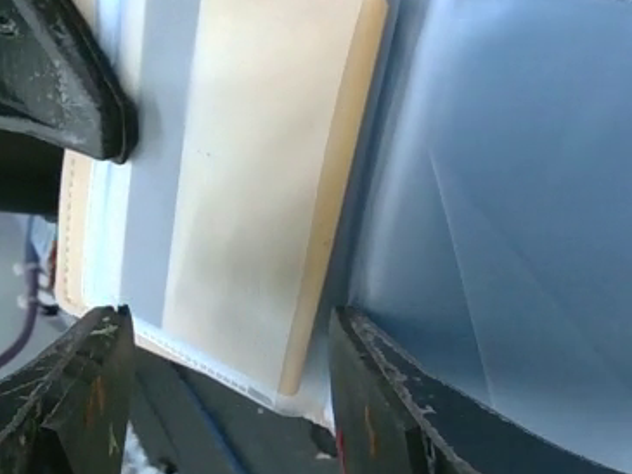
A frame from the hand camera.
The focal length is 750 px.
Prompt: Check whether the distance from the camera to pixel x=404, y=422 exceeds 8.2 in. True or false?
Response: False.

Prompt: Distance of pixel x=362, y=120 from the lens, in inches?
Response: 5.3

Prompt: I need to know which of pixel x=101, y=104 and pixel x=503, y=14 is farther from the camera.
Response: pixel x=101, y=104

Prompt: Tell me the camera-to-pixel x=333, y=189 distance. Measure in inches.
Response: 5.5

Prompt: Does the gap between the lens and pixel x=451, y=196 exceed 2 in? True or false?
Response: True.

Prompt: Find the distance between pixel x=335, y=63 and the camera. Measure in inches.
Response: 5.2

